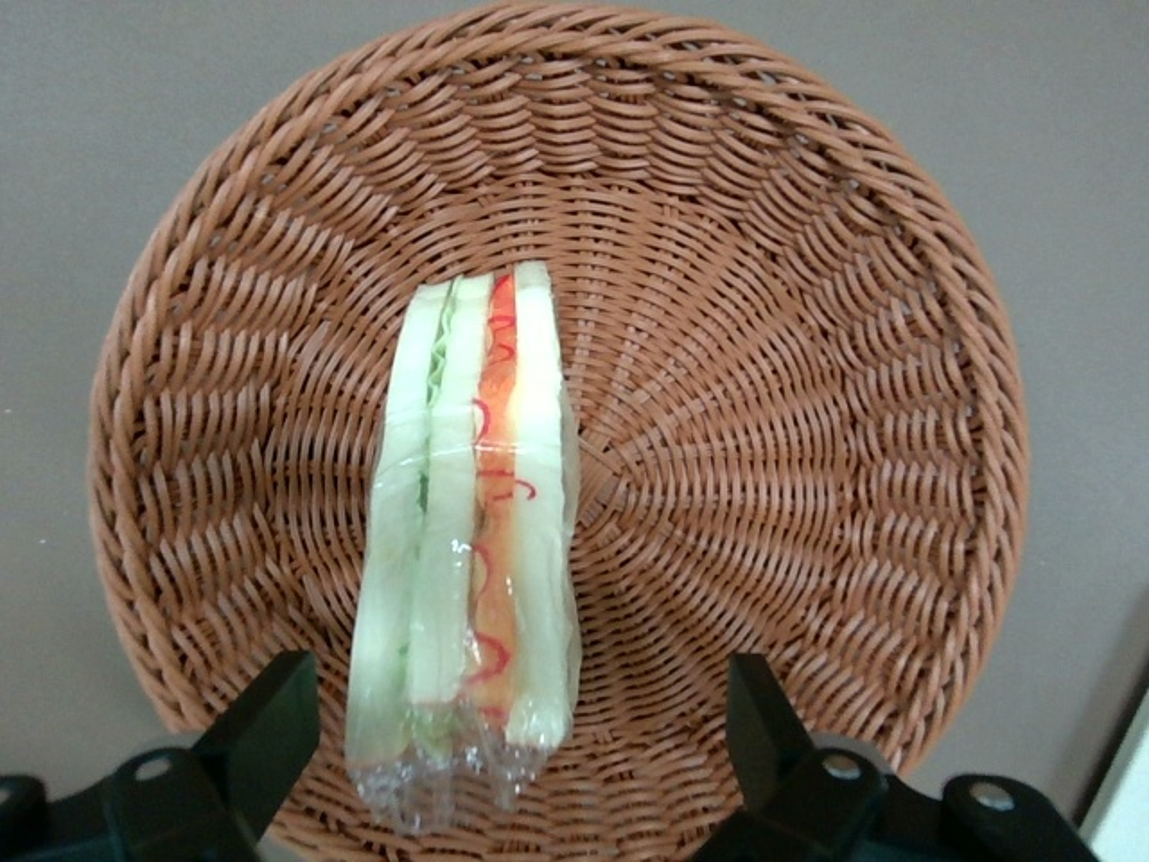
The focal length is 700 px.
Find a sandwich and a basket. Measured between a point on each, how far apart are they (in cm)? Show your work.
Sandwich: pixel (469, 552), depth ≈ 16.6 cm
Basket: pixel (790, 451), depth ≈ 26.1 cm
Offset across the image ≈ 10.8 cm
Depth offset = 26.1 - 16.6 = 9.5 cm
Total distance = √(offset across the image² + depth offset²) = √(10.8² + 9.5²) = 14.4 cm
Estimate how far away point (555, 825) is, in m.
0.25
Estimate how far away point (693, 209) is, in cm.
25.0
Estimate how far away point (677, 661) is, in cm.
27.0
